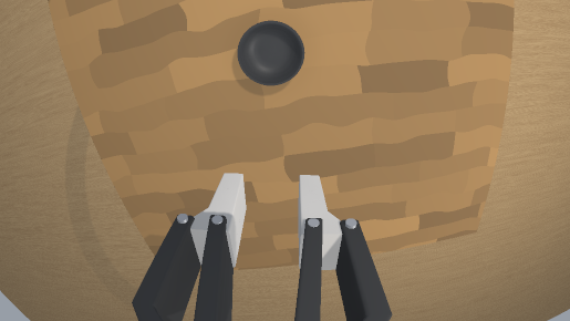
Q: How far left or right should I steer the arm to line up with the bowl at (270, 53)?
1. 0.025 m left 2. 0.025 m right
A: 1.
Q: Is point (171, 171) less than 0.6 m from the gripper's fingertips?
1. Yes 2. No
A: 1.
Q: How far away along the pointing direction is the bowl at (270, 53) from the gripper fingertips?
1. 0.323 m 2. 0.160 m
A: 1.
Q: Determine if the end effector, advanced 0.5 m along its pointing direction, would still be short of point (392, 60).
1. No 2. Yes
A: 1.
